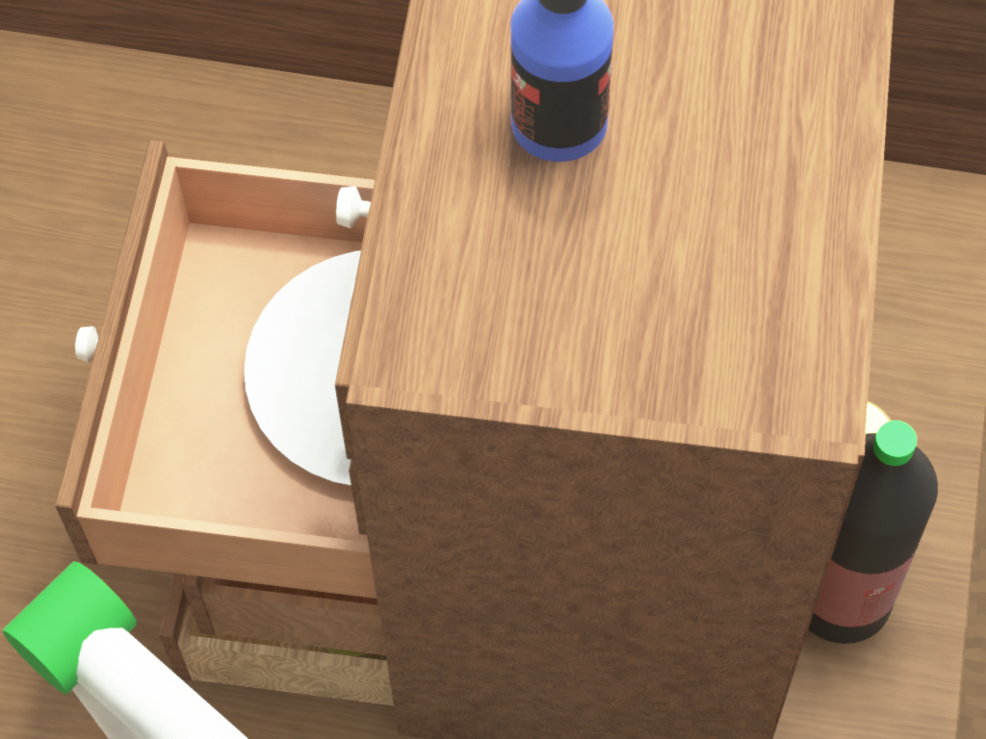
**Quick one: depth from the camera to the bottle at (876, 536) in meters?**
1.66 metres

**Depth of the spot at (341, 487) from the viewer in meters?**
1.65 metres

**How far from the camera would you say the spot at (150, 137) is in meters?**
2.11 metres

